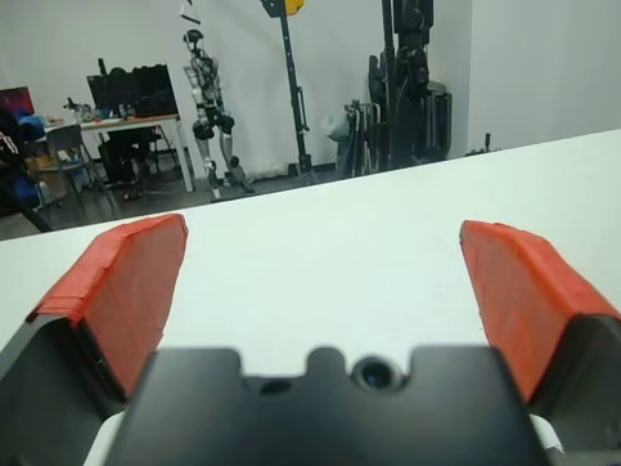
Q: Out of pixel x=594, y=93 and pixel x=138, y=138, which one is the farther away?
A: pixel x=138, y=138
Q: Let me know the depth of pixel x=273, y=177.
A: about 3.65 m
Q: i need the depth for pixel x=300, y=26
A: about 3.24 m
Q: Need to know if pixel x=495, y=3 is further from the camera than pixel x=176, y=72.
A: no
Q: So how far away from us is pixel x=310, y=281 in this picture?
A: about 0.34 m
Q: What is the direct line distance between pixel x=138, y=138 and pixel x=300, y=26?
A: about 1.73 m
